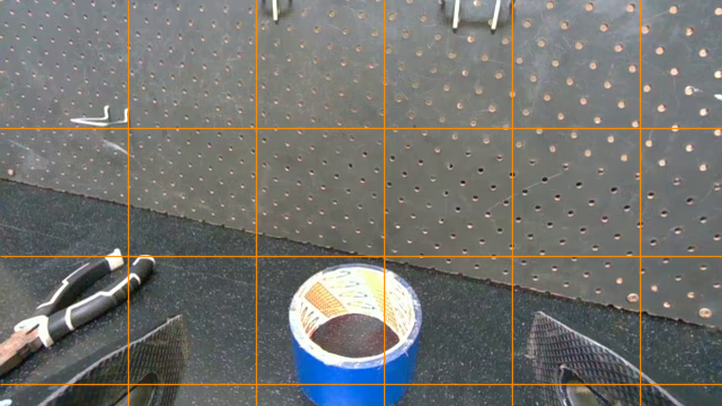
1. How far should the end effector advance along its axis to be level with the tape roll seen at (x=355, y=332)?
Around 13.6 cm.
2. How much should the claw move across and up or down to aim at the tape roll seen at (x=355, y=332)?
Left 0.5 cm and down 15.1 cm.
